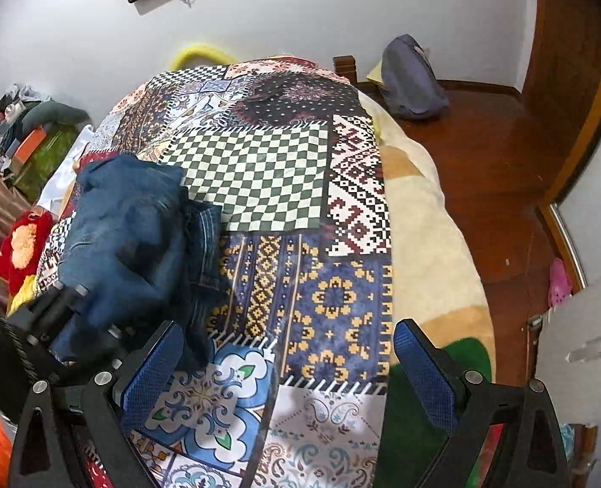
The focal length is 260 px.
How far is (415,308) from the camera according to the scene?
215 millimetres

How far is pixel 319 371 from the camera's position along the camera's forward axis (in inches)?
8.54

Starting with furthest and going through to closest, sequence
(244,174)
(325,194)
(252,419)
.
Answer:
1. (244,174)
2. (325,194)
3. (252,419)

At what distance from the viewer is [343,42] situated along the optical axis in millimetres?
1102

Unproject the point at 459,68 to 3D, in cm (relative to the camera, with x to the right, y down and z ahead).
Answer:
(105.0, -113.0, 117.5)

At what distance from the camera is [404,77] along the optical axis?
3.498 ft

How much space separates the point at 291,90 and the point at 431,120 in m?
1.07

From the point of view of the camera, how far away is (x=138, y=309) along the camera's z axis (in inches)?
6.36

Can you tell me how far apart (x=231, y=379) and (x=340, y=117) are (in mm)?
402

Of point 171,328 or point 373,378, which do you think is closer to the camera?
point 171,328

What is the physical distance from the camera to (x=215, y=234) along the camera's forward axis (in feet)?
0.93

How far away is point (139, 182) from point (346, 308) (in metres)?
0.24

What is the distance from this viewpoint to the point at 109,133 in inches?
21.37

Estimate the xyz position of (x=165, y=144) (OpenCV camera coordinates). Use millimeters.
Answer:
(-240, -180, 400)

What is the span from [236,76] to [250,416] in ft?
2.32

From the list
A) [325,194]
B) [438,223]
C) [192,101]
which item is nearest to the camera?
[438,223]

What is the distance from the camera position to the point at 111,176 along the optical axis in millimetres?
227

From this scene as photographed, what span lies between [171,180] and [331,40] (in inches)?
53.95

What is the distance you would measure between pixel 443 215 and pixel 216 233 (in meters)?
0.26

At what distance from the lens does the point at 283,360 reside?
23.2 cm

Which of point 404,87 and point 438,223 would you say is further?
point 404,87

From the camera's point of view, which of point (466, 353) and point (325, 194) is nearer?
point (466, 353)

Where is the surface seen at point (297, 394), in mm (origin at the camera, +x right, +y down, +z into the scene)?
(-1, 137, 210)
